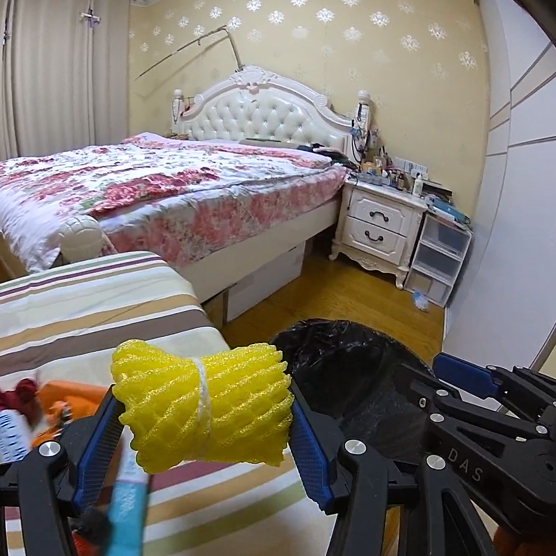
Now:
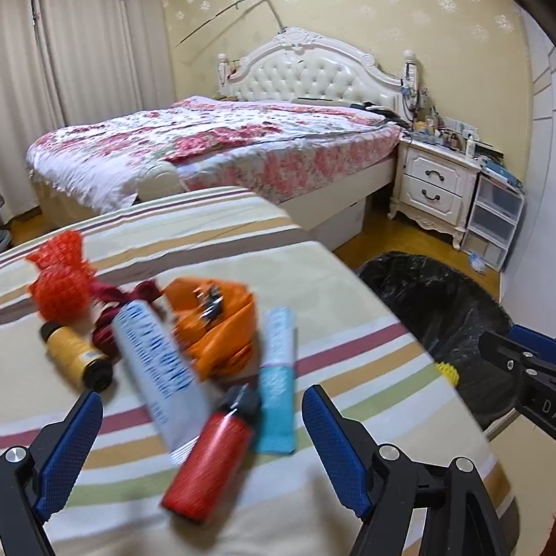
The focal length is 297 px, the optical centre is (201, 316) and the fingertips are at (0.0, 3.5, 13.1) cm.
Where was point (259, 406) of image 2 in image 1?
[107, 520]
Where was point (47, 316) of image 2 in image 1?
out of view
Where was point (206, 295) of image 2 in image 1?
[58, 416]
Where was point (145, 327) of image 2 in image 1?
[11, 438]
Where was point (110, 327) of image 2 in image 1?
out of view
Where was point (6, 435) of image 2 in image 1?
out of view
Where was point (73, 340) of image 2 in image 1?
out of view
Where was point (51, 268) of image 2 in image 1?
out of view
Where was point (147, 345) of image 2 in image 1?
[12, 455]
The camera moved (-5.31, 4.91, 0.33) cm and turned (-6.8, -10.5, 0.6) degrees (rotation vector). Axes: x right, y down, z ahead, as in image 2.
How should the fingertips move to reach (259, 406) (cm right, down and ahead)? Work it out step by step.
Same point in image 1: (107, 520)
Lens distortion: too large to triangulate
Depth ≈ 13.7 cm
Right of the camera ≈ 2.8 cm
Down from the camera ≈ 4.4 cm
Offset = (right, down, depth) − fingertips = (2.8, 4.4, 13.7) − (0.0, 3.5, 13.1) = (2.8, 0.9, 0.6) cm
Between the fingers? maybe
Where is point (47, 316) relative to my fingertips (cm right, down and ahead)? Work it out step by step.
Same point in image 1: out of view, so can't triangulate
Depth ≈ 19.9 cm
Right of the camera ≈ -11.5 cm
Down from the camera ≈ 0.1 cm
Offset = (right, down, depth) − fingertips = (-11.5, 0.1, 19.9) − (0.0, 3.5, 13.1) = (-11.5, -3.4, 6.8) cm
Between the fingers? no
